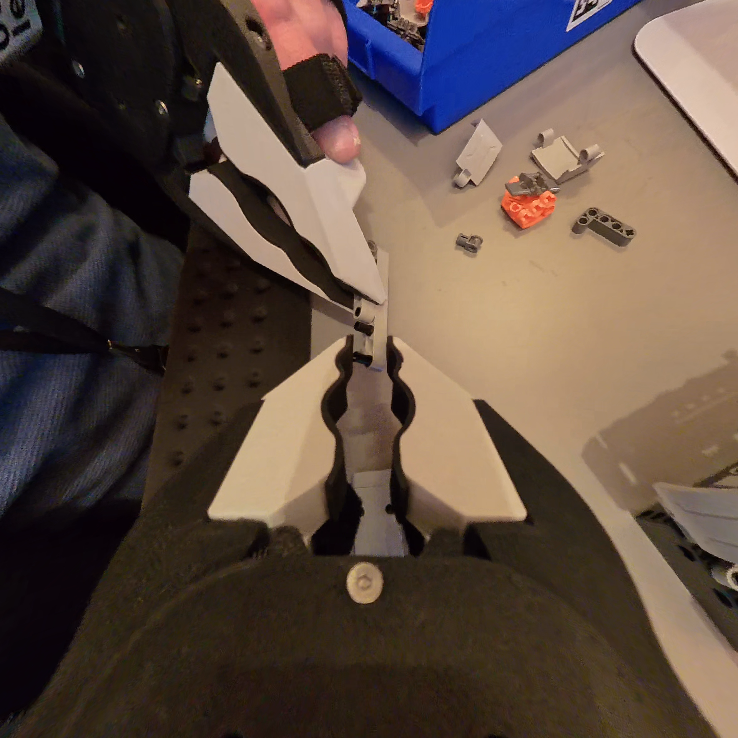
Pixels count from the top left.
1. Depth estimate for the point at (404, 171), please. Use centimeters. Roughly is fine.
24 centimeters
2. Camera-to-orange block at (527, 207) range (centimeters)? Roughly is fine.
21 centimeters
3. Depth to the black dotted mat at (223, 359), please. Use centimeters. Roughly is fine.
20 centimeters
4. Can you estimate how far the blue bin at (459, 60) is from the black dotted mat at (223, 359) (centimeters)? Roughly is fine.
25 centimeters
